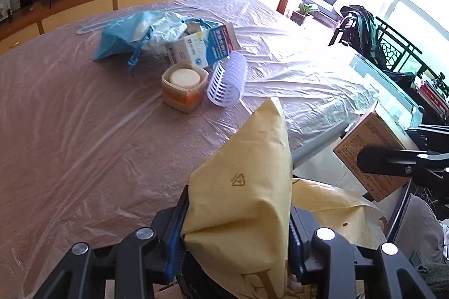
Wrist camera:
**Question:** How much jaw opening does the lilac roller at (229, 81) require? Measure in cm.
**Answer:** Approx. 4.1 centimeters.

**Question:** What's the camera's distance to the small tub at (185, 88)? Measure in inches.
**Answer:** Approx. 8.5 inches.

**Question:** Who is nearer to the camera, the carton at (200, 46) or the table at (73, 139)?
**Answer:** The table.

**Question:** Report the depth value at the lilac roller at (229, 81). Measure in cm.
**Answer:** Approx. 22.3 centimeters.

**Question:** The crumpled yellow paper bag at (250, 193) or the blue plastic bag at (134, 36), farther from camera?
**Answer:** The blue plastic bag.

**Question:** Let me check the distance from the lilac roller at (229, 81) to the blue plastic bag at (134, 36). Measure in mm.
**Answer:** Approx. 124 millimeters.

